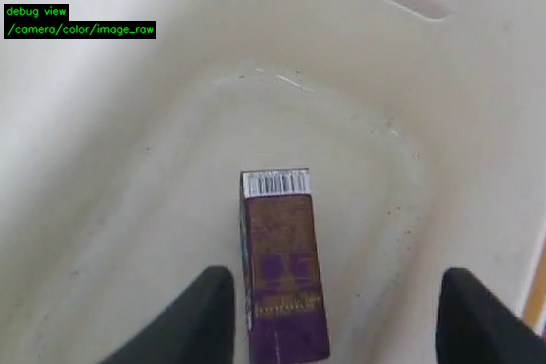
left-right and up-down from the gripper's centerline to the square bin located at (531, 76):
right: 2.7 inches, up: 1.1 inches
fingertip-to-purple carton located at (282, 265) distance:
4.8 inches
